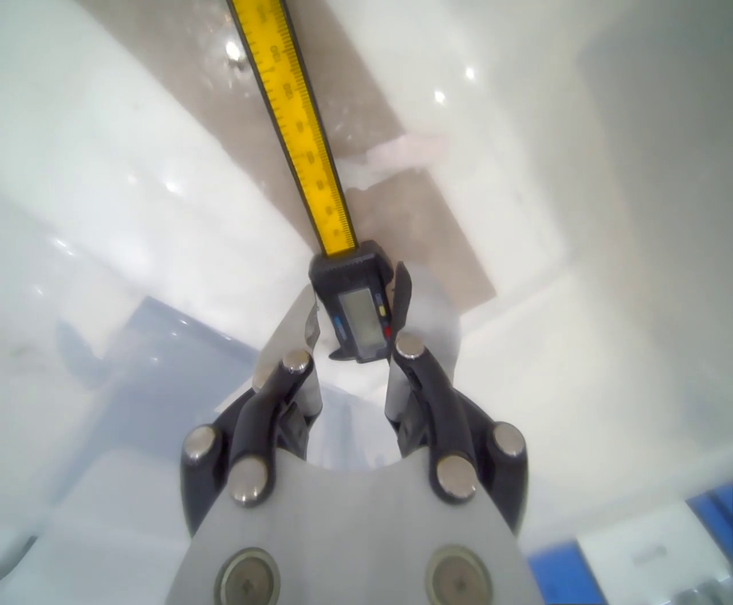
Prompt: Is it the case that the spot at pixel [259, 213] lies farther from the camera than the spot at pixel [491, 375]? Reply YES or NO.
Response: NO

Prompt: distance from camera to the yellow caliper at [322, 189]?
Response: about 4.0 in

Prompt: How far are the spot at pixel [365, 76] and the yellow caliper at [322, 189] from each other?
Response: about 1.6 in

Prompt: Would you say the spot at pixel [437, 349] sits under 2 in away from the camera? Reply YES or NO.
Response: NO

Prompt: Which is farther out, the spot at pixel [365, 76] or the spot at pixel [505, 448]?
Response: the spot at pixel [365, 76]

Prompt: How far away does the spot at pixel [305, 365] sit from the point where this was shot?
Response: about 3.4 in

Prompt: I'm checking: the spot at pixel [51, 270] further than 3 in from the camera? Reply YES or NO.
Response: YES

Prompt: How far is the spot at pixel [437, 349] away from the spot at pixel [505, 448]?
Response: about 1.3 in

